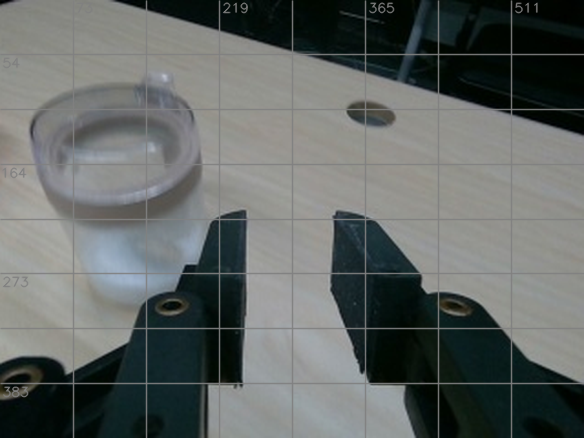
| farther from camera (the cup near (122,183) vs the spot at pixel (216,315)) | the cup near (122,183) |
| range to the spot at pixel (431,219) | 31.2cm |
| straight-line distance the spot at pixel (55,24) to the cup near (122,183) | 47.4cm |
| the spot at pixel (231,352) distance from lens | 7.6cm |
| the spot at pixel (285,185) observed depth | 32.2cm |
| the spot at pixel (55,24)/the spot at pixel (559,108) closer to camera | the spot at pixel (55,24) |
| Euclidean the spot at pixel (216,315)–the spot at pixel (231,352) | 0.8cm |
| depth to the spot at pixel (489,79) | 98.9cm |
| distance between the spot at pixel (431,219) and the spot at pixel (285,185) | 11.5cm |
